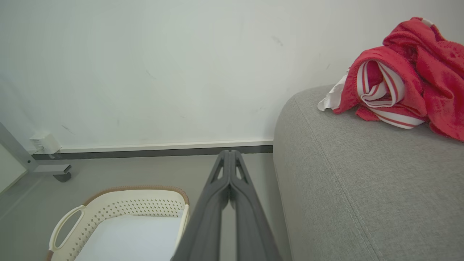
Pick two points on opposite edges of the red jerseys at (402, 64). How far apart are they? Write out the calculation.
Real size: about 15.3 cm
Opposite edges: (390, 124), (413, 17)
Size in the image = sqrt((413 - 390)^2 + (124 - 17)^2) = 109 px
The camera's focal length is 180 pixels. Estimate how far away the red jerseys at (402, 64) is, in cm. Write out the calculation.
Distance from the camera = focal length * real size / size in the image = 180 * 15.3 / 109 = 25.3 cm
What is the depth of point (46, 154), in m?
0.835
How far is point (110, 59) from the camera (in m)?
0.574
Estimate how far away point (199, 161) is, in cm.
77.6
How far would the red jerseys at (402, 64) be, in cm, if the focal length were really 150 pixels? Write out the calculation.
Distance from the camera = focal length * real size / size in the image = 150 * 15.3 / 109 = 21.1 cm
